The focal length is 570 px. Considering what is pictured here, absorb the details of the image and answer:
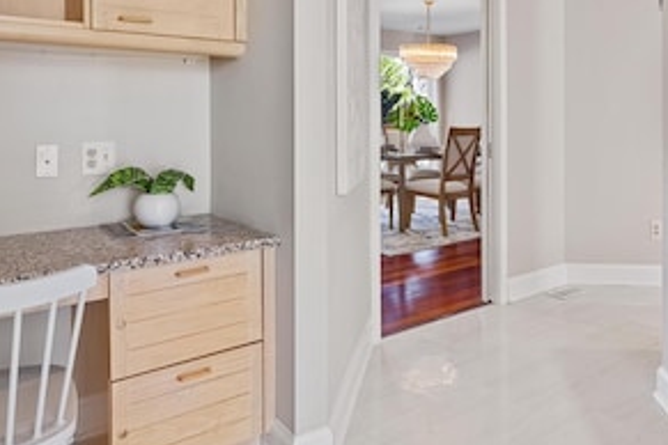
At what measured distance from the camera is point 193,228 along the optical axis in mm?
2073

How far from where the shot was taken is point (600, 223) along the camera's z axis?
3.77m

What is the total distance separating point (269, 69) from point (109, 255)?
0.74 metres

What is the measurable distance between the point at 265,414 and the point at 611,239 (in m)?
2.77

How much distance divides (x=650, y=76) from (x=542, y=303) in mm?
1642

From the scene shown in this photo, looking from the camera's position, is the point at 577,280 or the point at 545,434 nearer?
the point at 545,434

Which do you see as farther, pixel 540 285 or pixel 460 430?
pixel 540 285

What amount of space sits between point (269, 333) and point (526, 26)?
2.58 meters

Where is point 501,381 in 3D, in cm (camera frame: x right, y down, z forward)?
(75, 66, 262)

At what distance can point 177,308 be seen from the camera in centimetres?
179

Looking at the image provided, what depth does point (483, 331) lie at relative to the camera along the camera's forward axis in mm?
3195

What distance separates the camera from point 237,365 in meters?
1.94

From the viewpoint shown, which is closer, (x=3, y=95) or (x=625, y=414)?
(x=3, y=95)

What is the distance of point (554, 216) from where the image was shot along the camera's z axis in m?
3.77

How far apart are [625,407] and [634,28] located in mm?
2416

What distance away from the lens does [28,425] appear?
1.52 m

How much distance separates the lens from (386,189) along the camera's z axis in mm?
5785

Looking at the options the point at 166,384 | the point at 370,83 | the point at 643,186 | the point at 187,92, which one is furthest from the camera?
the point at 643,186

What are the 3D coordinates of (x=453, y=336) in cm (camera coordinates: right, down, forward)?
(65, 57, 315)

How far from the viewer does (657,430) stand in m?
2.19

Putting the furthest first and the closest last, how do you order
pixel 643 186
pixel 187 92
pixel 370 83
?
1. pixel 643 186
2. pixel 370 83
3. pixel 187 92

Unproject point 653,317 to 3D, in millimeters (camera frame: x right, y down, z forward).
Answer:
(1822, 514, 3249)

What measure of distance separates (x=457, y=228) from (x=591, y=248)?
7.15ft
